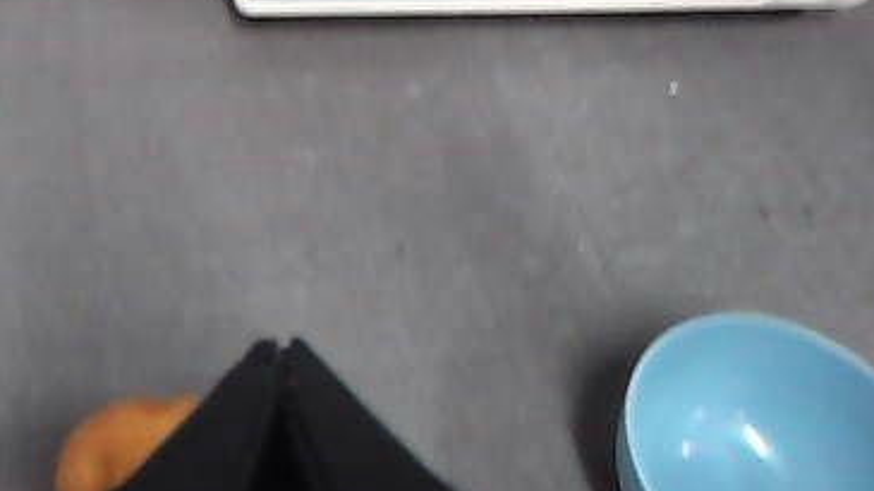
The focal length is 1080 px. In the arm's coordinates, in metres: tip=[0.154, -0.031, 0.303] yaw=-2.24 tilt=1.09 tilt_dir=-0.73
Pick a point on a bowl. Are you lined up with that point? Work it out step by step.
Bowl: at (786, 451)
Spot straight below the gripper: below the image
Error right in the image ≈ 0.239 m
Error up in the image ≈ 0.149 m
Image right, in the arm's axes = (cos(yaw), sin(yaw)) = (cos(-2.24), sin(-2.24)) = (-0.620, -0.784)
Image up, in the arm's axes = (-sin(yaw), cos(yaw)) = (0.784, -0.620)
Move = error right × image right + error up × image up = 0.239 × (-0.620, -0.784) + 0.149 × (0.784, -0.620) = (-0.031, -0.280) m
Goal = tip + move = (0.154, -0.031) + (-0.031, -0.280) = (0.123, -0.311) m
Length of the move = √((-0.031)² + (-0.280)²) = 0.282 m
Lined up (within 0.02 m)? 0.282 ≥ 0.02, so no
